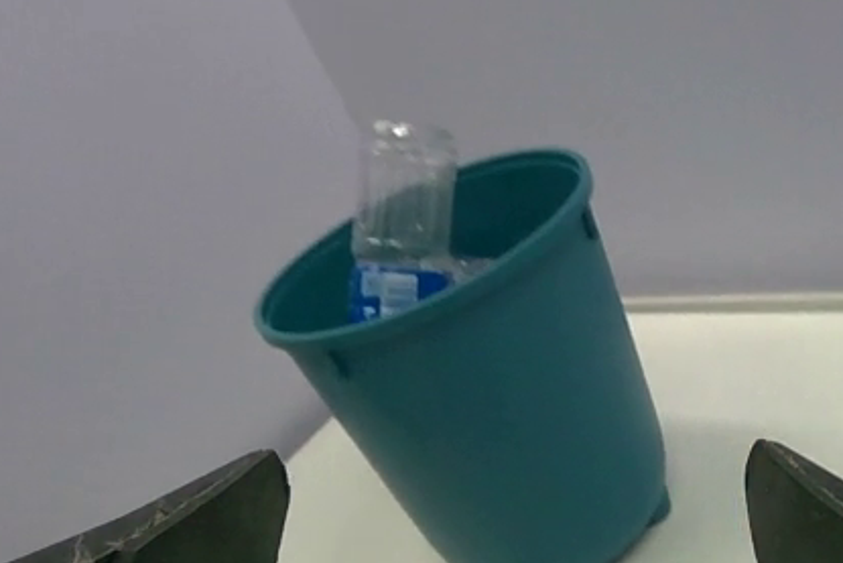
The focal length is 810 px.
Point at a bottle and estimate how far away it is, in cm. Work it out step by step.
Position in the image: (405, 263)
Edges: (354, 220), (450, 223)
Apparent size = sqrt((450 - 354)^2 + (223 - 220)^2) = 96 px
Physical size ≈ 6.1 cm
Depth = focal length * physical size / apparent size = 810 * 6.1 / 96 = 51.5 cm
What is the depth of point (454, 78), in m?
0.888
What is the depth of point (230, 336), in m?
0.900
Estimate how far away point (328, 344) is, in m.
0.456
